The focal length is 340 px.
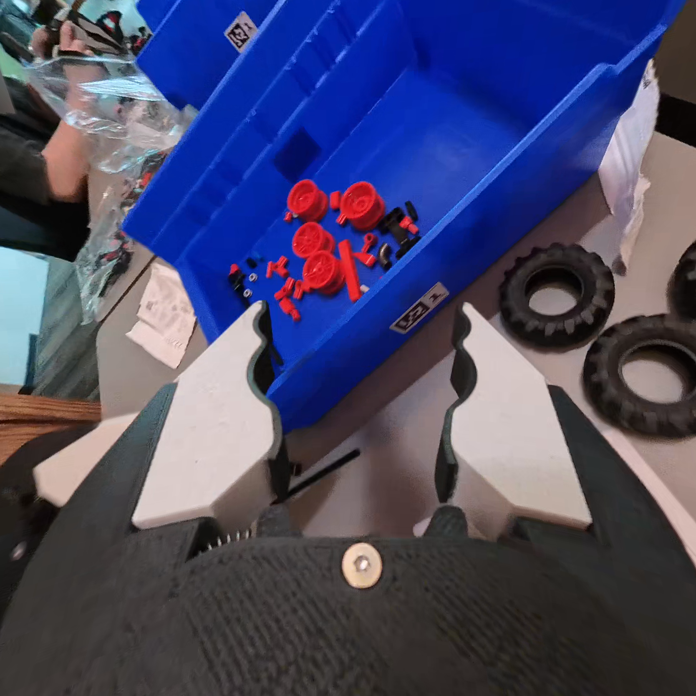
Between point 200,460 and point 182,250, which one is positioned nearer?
point 200,460

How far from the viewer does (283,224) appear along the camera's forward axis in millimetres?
334

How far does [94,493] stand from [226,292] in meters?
0.29

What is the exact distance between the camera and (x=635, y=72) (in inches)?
4.84

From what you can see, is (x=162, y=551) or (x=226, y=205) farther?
(x=226, y=205)

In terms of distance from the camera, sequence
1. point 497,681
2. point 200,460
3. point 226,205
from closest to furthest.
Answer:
1. point 497,681
2. point 200,460
3. point 226,205

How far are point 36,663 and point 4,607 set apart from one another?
7.27 inches

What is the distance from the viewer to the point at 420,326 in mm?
228

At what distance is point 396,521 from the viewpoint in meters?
0.22

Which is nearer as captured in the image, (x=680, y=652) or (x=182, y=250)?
(x=680, y=652)

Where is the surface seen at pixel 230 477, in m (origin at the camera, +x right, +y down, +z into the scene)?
(-0.023, 0.025, 0.068)

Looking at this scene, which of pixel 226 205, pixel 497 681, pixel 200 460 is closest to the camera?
pixel 497 681

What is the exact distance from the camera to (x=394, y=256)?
0.838ft

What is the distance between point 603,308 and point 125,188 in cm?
73.5

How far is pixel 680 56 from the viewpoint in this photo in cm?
18.4

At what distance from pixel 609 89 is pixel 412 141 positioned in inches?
6.57

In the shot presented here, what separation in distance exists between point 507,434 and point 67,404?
0.97 metres

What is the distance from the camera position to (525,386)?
86 millimetres

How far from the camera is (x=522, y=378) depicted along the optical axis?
0.09 m

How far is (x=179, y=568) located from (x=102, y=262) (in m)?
0.68

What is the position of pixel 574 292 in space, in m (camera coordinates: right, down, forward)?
(0.133, -0.033, 0.189)

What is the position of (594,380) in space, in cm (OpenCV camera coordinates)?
(11.7, 1.5, 15.5)

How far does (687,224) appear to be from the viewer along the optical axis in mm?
167
